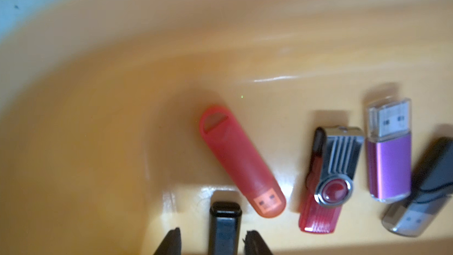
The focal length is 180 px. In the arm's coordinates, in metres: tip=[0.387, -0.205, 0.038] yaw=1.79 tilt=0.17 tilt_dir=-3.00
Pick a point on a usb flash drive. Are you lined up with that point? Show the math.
Usb flash drive: at (387, 143)
Where the gripper would land: (216, 228)
Offset right in the picture ≈ 0.079 m
Offset up in the picture ≈ 0.048 m
Picture right, in the arm's axes = (cos(yaw), sin(yaw)) = (cos(1.79), sin(1.79)) = (-0.217, 0.976)
Picture up, in the arm's axes = (-sin(yaw), cos(yaw)) = (-0.976, -0.217)
Move = offset right × picture right + offset up × picture up = 0.079 × (-0.217, 0.976) + 0.048 × (-0.976, -0.217) = (-0.064, 0.067) m
Goal = tip + move = (0.387, -0.205) + (-0.064, 0.067) = (0.323, -0.138) m
Distance to move = √((-0.064)² + 0.067²) = 0.093 m
Lined up (within 0.02 m)? 0.093 ≥ 0.02, so no
